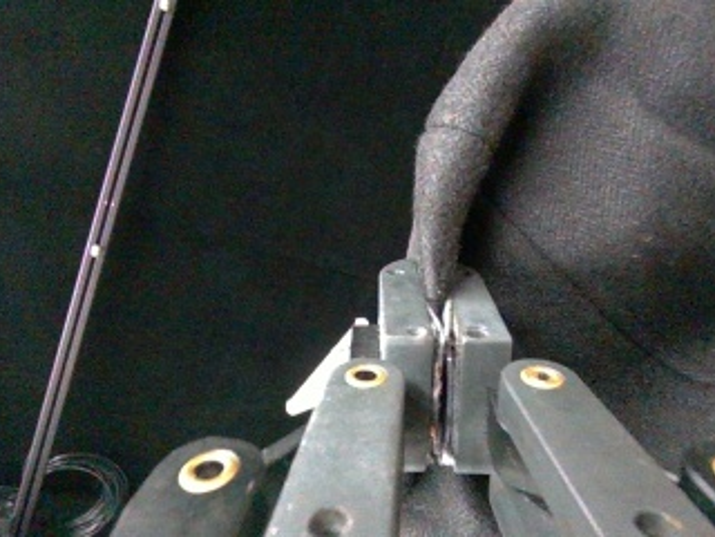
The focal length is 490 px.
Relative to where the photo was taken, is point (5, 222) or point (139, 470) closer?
point (5, 222)

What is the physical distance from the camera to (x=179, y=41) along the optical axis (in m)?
1.067

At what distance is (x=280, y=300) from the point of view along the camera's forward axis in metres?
1.318

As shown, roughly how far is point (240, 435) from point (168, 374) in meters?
0.283

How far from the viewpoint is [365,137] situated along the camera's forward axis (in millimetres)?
1237

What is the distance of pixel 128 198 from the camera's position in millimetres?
1135

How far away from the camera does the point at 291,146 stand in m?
1.200

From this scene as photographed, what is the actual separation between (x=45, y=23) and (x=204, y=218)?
1.590ft

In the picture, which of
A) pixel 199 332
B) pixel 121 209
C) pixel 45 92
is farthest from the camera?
pixel 199 332

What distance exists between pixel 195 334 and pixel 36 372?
1.181 feet

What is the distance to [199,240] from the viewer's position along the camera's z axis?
1212mm

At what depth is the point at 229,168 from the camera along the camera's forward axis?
1.180m

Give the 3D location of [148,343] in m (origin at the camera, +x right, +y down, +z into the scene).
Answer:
(-0.527, 0.190, 1.259)

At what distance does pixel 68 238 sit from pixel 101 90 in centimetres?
33.0

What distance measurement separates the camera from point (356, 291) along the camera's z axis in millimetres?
1362

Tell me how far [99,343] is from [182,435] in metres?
0.351

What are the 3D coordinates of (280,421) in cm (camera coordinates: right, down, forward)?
(-22.4, 45.0, 144.0)

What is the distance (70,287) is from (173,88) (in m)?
0.509

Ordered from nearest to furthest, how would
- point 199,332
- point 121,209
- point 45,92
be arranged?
1. point 45,92
2. point 121,209
3. point 199,332

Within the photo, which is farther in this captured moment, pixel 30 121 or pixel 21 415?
pixel 21 415

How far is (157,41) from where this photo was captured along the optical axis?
1.025 m

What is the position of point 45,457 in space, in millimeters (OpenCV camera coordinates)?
(-731, 445, 1176)
